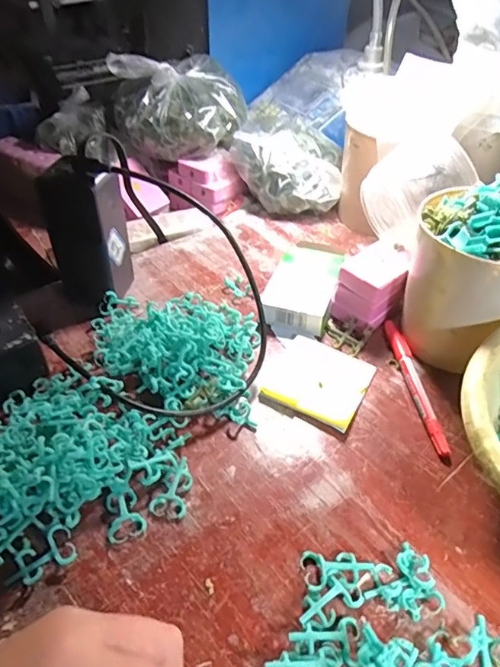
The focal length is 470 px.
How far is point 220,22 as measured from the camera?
1.993ft

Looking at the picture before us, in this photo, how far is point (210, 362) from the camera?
1.251ft

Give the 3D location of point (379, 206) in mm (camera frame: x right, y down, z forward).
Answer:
(126, -123, 459)

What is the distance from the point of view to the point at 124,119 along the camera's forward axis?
582 millimetres

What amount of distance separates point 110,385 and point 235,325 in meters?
0.127

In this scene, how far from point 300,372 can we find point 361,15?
603 millimetres

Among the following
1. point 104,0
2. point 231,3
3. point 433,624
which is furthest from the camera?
point 104,0

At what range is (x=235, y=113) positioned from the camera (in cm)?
58.6

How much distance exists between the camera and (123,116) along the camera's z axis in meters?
0.586

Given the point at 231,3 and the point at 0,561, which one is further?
the point at 231,3

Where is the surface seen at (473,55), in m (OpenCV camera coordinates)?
(0.232, -0.288, 0.494)

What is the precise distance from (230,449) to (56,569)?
134 millimetres

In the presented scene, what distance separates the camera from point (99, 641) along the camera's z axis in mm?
192

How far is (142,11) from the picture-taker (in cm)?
70.1

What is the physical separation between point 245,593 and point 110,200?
31.5cm

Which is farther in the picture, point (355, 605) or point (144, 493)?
point (144, 493)

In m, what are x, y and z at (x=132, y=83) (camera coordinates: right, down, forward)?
(-0.143, -0.303, 0.572)

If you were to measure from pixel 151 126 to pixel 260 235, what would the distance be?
19.5 cm

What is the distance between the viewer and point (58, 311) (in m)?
0.461

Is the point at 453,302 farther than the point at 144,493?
Yes

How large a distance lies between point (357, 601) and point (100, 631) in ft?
0.484

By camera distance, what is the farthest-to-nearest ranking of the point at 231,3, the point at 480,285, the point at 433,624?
the point at 231,3
the point at 480,285
the point at 433,624

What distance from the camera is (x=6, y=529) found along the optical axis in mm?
285
